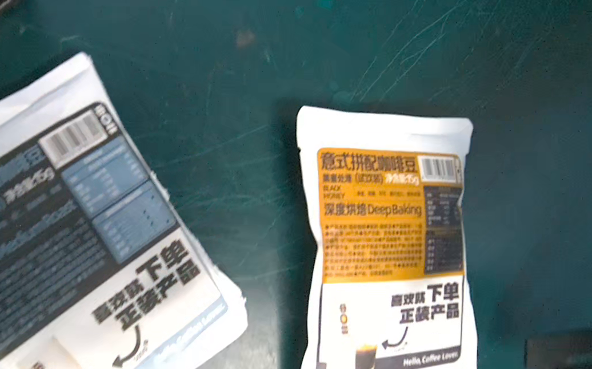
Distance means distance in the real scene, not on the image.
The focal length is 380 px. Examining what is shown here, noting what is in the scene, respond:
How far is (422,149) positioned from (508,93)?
0.235 ft

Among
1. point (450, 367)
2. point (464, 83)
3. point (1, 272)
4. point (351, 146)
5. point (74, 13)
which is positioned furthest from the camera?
point (464, 83)

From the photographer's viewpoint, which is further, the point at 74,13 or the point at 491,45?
the point at 491,45

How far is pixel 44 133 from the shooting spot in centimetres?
11.9

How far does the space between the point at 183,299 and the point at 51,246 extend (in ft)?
0.173

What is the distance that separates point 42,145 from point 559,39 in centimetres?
27.7

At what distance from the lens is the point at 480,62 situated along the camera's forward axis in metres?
0.231

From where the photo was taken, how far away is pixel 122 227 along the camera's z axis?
0.434 feet

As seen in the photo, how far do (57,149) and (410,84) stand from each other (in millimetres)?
166

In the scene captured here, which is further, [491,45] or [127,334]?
[491,45]

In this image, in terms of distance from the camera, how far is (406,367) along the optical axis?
19.1cm

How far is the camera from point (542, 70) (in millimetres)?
252

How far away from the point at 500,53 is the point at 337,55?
0.328 ft

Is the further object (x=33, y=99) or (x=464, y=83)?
(x=464, y=83)

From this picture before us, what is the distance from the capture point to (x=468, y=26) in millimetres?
228

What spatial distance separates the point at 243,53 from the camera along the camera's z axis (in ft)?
0.546

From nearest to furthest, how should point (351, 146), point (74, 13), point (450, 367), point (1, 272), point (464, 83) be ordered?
point (1, 272)
point (74, 13)
point (351, 146)
point (450, 367)
point (464, 83)

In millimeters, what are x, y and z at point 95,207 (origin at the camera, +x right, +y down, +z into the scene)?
(-73, 8, 127)

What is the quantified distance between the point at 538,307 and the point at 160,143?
0.218m

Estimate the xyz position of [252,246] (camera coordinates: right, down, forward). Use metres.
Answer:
(-0.020, 0.025, 0.166)

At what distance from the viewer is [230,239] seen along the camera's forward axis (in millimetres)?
162

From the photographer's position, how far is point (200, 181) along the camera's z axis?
156 millimetres

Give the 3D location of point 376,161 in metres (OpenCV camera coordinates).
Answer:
(0.033, -0.010, 0.188)
